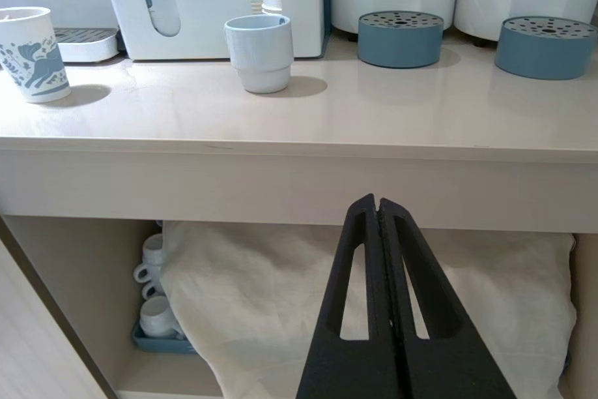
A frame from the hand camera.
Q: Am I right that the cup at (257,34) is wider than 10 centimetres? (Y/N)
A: N
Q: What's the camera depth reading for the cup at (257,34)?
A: 45.7 centimetres
